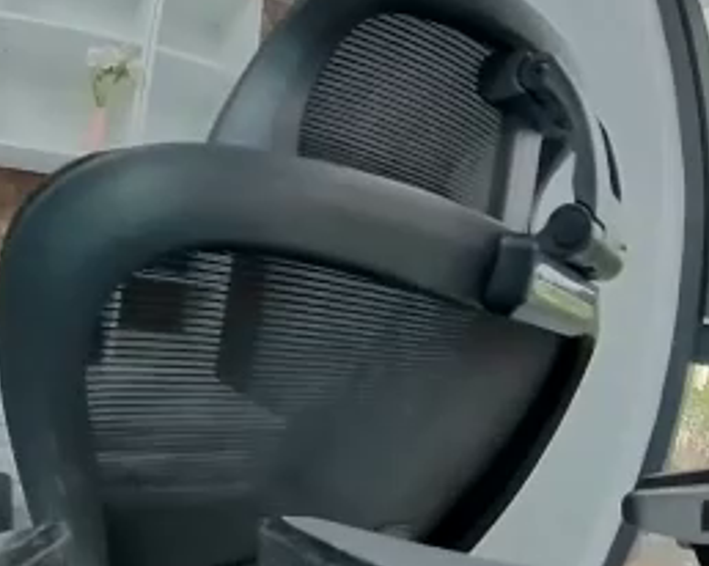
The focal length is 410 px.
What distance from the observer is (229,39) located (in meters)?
1.203

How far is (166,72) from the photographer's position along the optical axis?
1010 millimetres

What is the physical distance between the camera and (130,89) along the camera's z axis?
2.899 ft

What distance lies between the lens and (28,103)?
76.3cm

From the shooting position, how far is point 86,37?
801 mm

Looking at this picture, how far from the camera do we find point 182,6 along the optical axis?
3.647 feet

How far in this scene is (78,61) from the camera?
820 millimetres

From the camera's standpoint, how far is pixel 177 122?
3.987 feet

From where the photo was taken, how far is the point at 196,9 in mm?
1145
